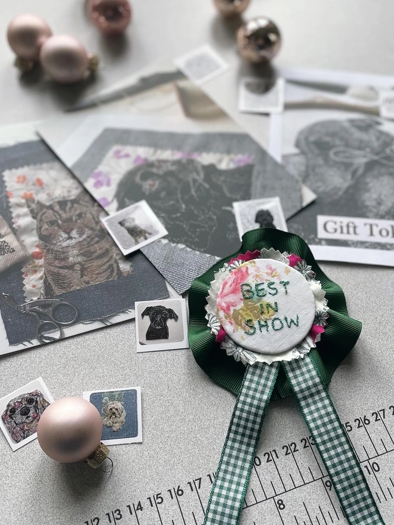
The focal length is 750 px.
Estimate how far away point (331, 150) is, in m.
0.516
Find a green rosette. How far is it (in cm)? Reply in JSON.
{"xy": [319, 356], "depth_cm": 43.0}
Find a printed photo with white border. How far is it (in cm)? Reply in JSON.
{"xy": [134, 227], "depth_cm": 47.9}
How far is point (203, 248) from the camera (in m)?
0.473
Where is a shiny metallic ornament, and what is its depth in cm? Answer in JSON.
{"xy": [72, 432], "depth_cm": 39.8}
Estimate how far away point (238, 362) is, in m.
0.435
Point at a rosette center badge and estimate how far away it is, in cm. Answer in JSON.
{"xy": [265, 306], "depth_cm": 43.2}
